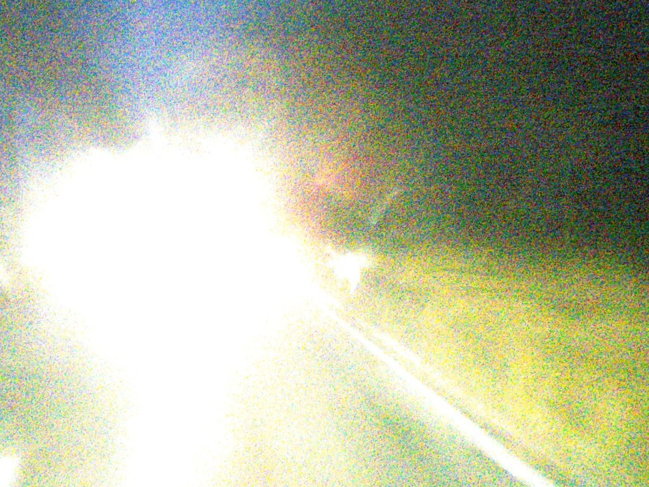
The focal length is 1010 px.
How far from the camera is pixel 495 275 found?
26.8 meters

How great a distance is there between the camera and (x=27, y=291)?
2747cm

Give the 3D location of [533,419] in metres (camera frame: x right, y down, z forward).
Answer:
(1.67, 1.34, 8.18)

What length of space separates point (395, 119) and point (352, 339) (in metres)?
26.7

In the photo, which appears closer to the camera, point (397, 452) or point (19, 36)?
point (397, 452)

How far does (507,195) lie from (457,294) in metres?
9.35

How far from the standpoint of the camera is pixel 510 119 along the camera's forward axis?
2633 centimetres

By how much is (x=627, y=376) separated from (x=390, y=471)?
171 inches

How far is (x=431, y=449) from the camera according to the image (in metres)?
7.70

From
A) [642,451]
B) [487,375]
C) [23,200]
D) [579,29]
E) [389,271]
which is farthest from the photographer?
[23,200]

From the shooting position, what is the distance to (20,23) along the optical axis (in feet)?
106

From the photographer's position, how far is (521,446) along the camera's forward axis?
7.59 metres

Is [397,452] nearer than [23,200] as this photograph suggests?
Yes

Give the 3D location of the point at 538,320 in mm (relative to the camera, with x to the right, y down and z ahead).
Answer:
(3168, 1088, 15185)

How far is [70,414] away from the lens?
8676 millimetres

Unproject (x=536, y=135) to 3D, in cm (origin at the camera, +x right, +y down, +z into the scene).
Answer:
(525, -254, 2531)

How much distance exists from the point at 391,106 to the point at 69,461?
3560 centimetres

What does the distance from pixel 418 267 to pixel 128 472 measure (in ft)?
71.4

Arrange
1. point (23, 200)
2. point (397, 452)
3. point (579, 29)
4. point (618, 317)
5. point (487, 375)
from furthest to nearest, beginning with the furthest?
point (23, 200)
point (579, 29)
point (618, 317)
point (487, 375)
point (397, 452)

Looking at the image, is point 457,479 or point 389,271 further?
point 389,271

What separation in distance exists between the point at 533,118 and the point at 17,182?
2879 centimetres

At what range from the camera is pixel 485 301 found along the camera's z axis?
18.5m

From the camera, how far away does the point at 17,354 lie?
44.0 feet
